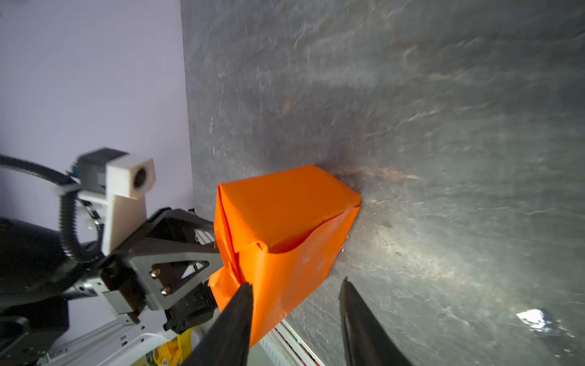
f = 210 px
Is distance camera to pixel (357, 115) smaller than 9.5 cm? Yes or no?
no
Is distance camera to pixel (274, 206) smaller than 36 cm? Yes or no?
yes
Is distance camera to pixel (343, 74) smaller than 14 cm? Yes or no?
no
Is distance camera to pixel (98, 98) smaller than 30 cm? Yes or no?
no
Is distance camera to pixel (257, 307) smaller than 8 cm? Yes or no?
no
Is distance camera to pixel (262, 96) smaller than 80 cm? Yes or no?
yes
